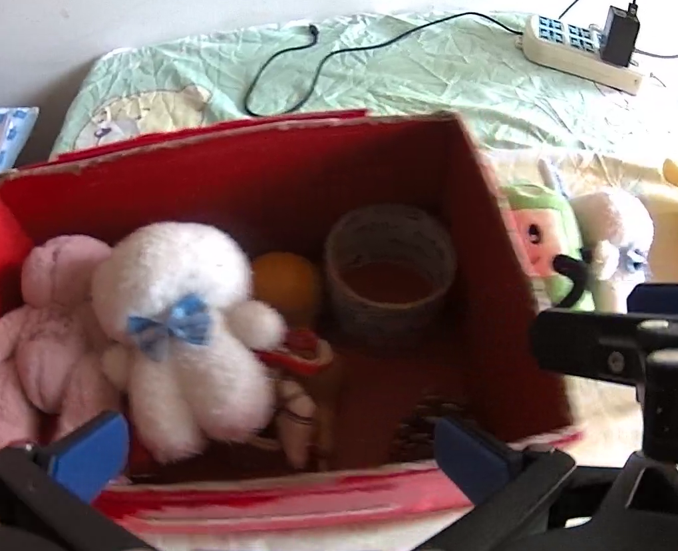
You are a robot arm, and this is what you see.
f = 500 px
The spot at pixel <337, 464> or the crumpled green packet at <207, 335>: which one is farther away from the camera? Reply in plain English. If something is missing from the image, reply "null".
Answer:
null
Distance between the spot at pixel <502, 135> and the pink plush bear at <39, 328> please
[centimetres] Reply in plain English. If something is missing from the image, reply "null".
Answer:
The distance is about 42.5 cm.
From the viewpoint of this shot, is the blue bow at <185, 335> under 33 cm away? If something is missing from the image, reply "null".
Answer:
yep
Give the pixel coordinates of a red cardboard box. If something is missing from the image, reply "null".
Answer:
<498, 228>
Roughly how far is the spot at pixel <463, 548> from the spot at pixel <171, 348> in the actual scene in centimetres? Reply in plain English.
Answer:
It comes to 18.3 cm.
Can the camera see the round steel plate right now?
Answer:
nope
